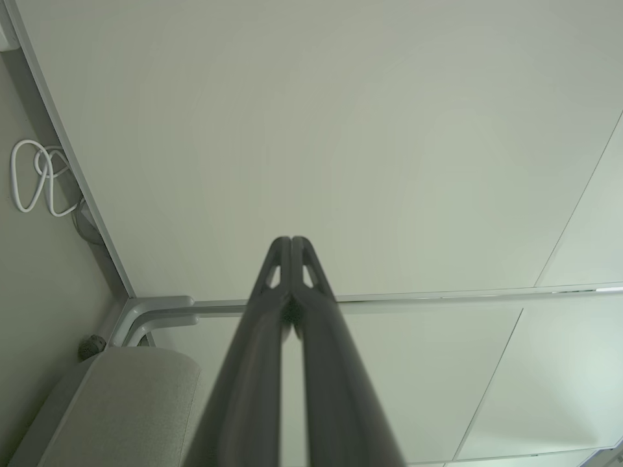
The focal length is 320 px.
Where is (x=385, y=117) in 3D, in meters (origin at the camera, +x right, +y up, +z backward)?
(0.150, 0.237, -0.644)

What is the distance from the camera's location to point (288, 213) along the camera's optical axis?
2.506 ft

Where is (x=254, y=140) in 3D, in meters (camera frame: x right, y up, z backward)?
(-0.120, 0.197, -0.656)

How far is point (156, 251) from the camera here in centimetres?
81.0

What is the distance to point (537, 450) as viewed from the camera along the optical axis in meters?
1.550

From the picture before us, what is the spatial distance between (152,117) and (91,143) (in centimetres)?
15.3

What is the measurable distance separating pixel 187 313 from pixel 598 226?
3.781ft

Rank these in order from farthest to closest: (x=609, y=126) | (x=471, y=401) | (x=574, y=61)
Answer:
(x=471, y=401) > (x=609, y=126) > (x=574, y=61)

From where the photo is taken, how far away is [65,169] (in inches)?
28.10

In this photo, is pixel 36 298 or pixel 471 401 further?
pixel 471 401

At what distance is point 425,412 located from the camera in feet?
4.217

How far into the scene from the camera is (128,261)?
0.826 m

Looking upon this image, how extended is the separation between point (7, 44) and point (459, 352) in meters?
1.404

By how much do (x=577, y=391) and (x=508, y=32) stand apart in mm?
1376

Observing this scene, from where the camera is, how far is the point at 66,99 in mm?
584

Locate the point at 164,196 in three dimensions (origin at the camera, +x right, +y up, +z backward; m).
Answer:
(-0.341, 0.086, -0.720)

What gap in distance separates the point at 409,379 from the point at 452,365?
0.516ft

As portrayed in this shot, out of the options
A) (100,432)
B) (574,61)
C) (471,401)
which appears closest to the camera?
(100,432)

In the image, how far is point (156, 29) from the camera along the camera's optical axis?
53.1cm

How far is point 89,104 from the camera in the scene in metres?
0.593

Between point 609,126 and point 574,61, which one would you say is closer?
point 574,61

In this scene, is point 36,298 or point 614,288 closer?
point 36,298

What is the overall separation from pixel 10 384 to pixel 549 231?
1.244 metres
